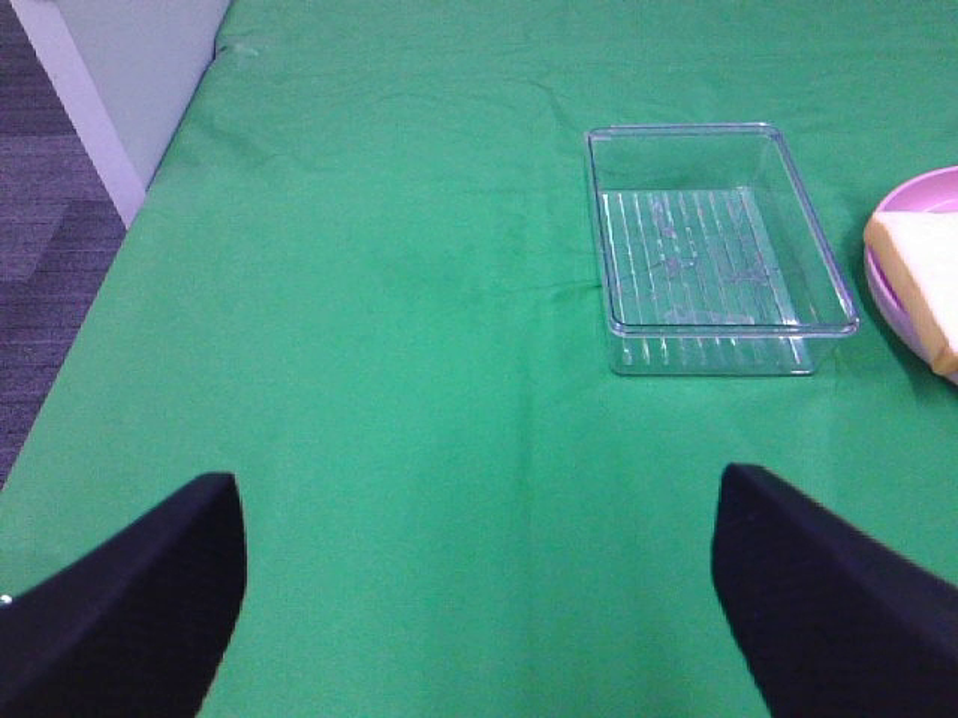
Would you need to slide right to line up with the cheese?
Options: Yes | No
-> Yes
How far does the TCP still need to travel forward to reach the level of the cheese?
Options: 31.8 centimetres | 15.4 centimetres
-> 31.8 centimetres
